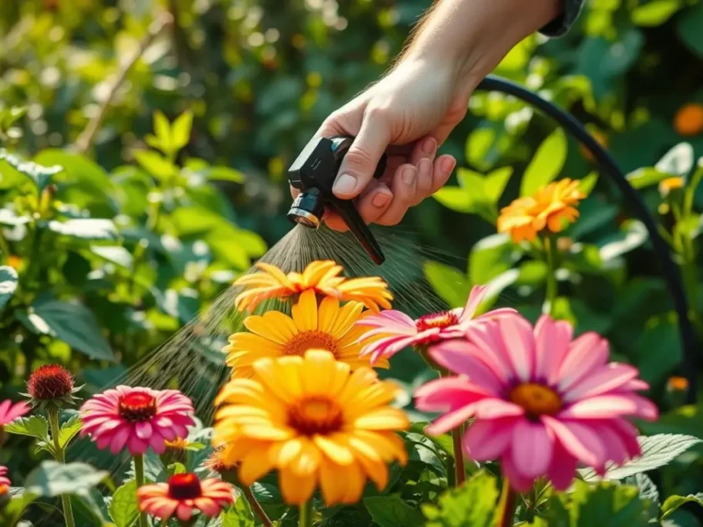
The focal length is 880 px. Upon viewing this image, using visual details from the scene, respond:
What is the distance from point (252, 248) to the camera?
169 centimetres

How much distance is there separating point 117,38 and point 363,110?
223 cm

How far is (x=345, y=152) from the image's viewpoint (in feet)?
2.83

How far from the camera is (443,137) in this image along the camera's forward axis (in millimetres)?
1103

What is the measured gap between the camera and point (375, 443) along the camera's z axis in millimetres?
505

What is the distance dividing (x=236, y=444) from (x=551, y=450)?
18 cm

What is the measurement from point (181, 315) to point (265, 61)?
55.6 inches

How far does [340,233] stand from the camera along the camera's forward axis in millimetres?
983

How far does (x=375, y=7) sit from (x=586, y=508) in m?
2.10

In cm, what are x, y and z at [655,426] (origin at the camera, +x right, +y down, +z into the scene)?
(41, 22, 119)

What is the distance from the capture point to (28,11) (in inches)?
137

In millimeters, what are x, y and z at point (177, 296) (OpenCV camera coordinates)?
(-278, 53, 1405)

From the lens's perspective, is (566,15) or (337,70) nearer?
(566,15)

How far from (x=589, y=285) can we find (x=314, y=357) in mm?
1246

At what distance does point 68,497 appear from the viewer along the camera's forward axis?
707mm

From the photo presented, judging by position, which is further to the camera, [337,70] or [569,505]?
[337,70]

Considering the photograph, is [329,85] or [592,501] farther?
[329,85]

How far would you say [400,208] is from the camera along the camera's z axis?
2.99 ft

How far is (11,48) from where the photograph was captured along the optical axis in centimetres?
307

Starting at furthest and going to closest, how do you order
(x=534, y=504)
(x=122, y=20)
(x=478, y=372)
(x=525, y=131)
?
(x=122, y=20) > (x=525, y=131) > (x=534, y=504) > (x=478, y=372)

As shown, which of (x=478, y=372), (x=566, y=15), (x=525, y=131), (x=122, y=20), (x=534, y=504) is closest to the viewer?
(x=478, y=372)

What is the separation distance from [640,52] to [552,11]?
41.0 inches

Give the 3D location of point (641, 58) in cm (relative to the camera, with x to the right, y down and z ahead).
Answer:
(69, -49, 208)
